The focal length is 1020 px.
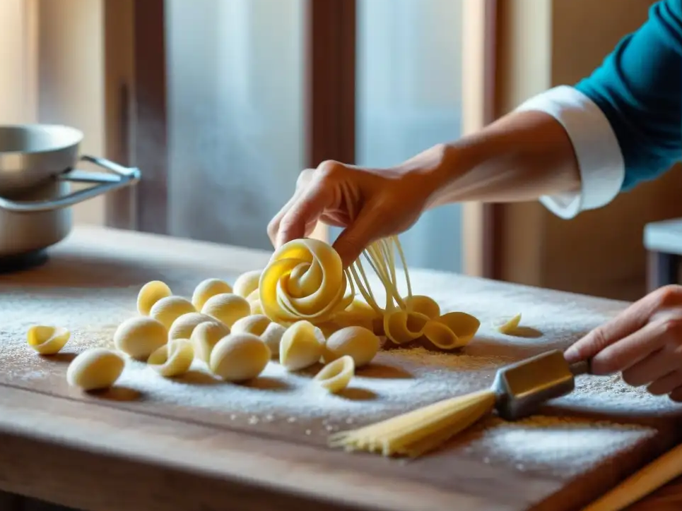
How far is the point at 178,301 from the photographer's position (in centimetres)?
112

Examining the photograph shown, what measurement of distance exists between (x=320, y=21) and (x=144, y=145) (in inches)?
19.2

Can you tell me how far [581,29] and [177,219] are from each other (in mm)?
1155

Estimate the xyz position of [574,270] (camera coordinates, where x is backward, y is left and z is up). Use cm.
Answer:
(-274, -63, -4)

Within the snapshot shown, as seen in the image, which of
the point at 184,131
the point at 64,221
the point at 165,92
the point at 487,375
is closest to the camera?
the point at 487,375

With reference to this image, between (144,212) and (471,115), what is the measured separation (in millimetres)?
879

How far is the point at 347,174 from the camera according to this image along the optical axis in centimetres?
118

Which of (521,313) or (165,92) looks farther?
(165,92)

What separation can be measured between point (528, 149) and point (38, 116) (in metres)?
1.35

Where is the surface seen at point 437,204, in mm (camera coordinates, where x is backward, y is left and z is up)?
(-1321, -125, 66)

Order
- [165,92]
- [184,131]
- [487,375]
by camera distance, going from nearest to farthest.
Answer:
[487,375] → [165,92] → [184,131]

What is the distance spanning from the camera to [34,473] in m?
0.85

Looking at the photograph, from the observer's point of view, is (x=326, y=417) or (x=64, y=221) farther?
(x=64, y=221)

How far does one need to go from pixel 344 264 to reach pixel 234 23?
68.9 inches

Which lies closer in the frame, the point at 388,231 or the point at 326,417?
the point at 326,417

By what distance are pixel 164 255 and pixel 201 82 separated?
120 centimetres

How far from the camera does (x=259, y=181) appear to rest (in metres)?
2.77

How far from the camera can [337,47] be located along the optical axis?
235 cm

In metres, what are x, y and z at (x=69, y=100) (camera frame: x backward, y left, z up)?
(-2.30, 0.61, 0.35)

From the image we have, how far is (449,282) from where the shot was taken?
1.42 metres

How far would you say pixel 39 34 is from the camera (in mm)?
2288

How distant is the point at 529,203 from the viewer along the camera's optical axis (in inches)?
104

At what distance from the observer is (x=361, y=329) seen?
40.7 inches
